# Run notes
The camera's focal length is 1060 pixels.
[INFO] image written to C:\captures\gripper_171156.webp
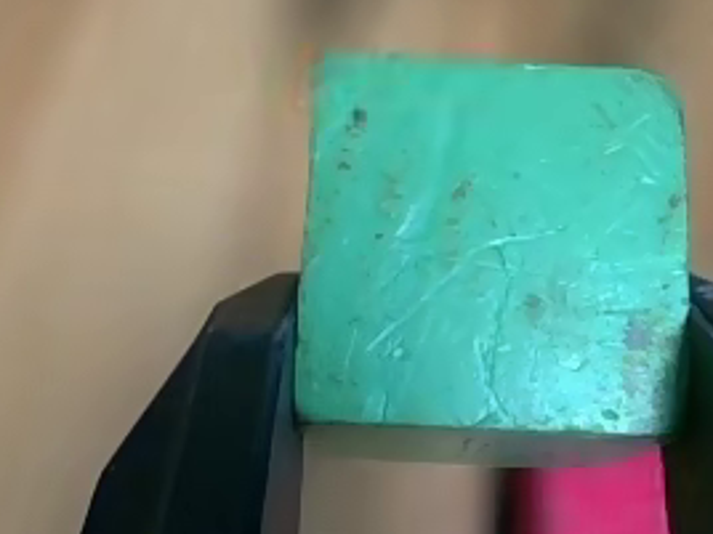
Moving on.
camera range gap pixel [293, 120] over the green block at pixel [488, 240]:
18.2 centimetres.
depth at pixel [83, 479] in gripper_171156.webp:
24.6 centimetres.
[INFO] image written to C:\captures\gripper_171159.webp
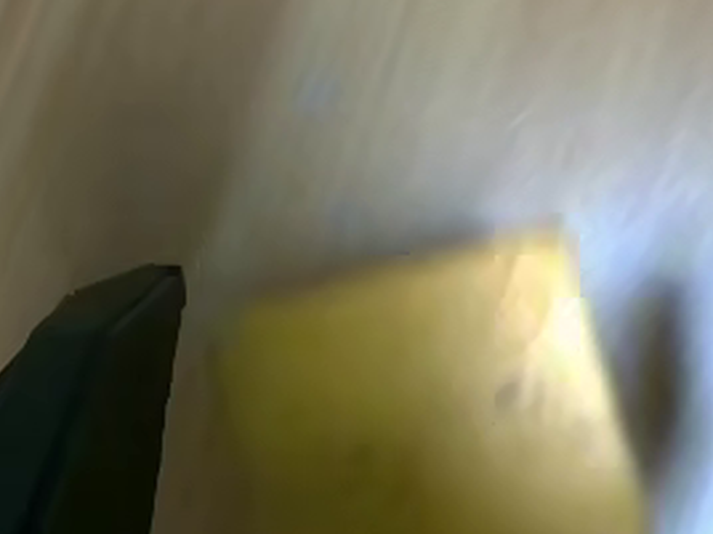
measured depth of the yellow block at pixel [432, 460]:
11.0 centimetres.
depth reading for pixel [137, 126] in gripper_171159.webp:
15.1 centimetres.
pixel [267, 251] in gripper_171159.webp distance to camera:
14.9 centimetres.
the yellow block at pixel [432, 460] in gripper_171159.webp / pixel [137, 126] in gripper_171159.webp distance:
6.9 centimetres.
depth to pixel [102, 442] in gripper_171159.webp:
9.4 centimetres.
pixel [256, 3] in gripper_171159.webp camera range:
15.1 centimetres.
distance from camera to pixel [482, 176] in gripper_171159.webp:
14.9 centimetres.
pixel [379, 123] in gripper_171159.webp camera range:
15.0 centimetres.
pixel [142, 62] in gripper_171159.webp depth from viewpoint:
15.1 centimetres.
